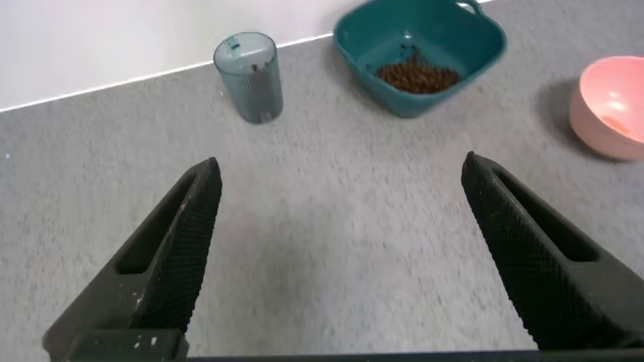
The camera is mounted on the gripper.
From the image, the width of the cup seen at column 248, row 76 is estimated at 75 millimeters.
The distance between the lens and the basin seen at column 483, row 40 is 474 millimeters.
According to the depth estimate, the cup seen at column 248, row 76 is 408 millimeters from the camera.
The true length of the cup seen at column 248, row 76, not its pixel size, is 128 millimeters.
